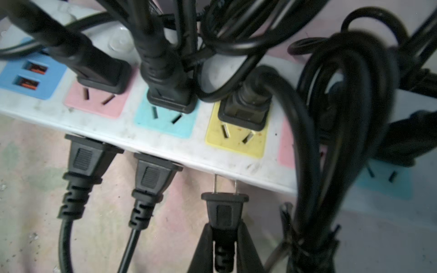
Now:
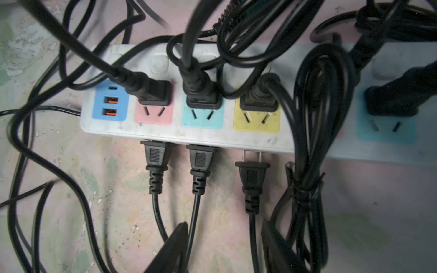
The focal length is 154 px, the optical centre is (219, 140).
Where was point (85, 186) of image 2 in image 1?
out of view
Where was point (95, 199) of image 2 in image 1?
out of view
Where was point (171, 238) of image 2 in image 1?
on the gripper
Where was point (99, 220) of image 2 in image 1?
out of view
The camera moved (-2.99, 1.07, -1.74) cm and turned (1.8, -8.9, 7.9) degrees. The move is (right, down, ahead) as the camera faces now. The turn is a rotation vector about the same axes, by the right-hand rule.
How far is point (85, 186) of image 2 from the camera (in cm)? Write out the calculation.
In image 1: out of view, so can't triangulate
Depth by eye ~ 17.3 cm
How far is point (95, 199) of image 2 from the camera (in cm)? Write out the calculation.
In image 1: out of view, so can't triangulate
Depth by eye ~ 16.9 cm
